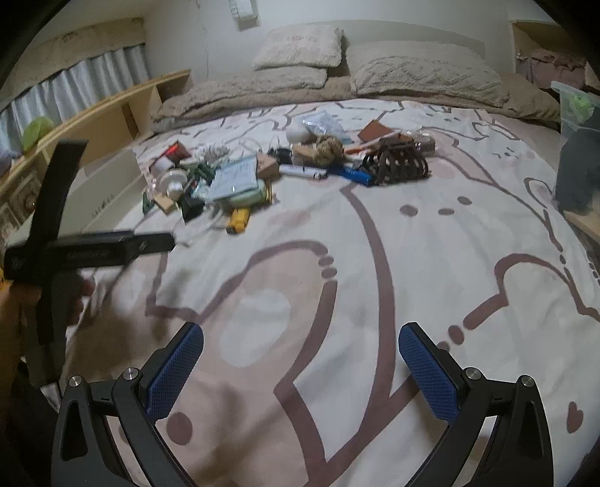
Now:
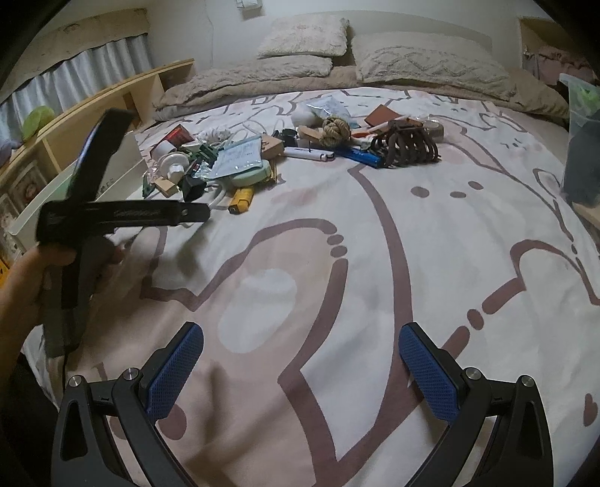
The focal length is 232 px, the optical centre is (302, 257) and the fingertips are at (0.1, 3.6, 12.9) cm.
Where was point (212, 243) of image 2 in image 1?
[211, 263]
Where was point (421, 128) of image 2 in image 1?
[412, 144]
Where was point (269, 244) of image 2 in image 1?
[265, 265]
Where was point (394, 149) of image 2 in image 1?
[385, 167]
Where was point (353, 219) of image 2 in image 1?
[343, 240]
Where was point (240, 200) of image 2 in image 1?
[237, 221]
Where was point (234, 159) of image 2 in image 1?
[231, 179]
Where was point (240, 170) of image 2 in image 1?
[236, 191]
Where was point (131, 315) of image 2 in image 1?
[137, 331]
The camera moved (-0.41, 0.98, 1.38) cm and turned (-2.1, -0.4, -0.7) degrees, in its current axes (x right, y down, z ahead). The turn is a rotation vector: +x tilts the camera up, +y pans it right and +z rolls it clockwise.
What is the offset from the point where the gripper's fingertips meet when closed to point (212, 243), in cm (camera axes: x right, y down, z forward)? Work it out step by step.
Match in image 1: (211, 263)
Lens distortion: too large to triangulate
Depth ~ 19.5 cm
Right of the camera ~ -8.0 cm
Down from the camera ~ -1.3 cm
Offset = (right, down, depth) - fingertips = (-8.0, -1.3, 19.5) - (0.1, 3.6, 12.9) = (-8.1, -4.9, 6.6) cm
Is that point where the fingertips would close? no
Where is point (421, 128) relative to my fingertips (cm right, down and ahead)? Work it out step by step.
Match in image 1: (412, 144)
Lens distortion: too large to triangulate
Depth ~ 22.7 cm
Right of the camera ~ 14.8 cm
Down from the camera ~ -16.1 cm
Offset = (right, down, depth) - fingertips = (14.8, -16.1, 22.7) - (0.1, 3.6, 12.9) = (14.7, -19.7, 9.8) cm
Is that point where the fingertips would close? no
